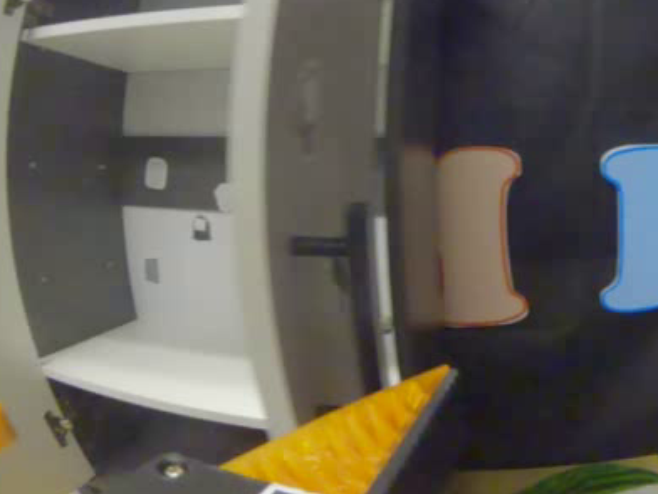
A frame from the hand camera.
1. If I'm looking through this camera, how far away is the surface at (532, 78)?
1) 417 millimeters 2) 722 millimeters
2
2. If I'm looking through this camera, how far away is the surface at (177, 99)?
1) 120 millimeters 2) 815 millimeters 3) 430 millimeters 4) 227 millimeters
2
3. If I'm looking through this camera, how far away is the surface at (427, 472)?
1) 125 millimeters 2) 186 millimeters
1
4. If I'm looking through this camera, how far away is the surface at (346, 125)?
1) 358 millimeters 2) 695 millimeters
1
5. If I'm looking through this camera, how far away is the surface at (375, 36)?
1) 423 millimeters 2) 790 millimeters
1
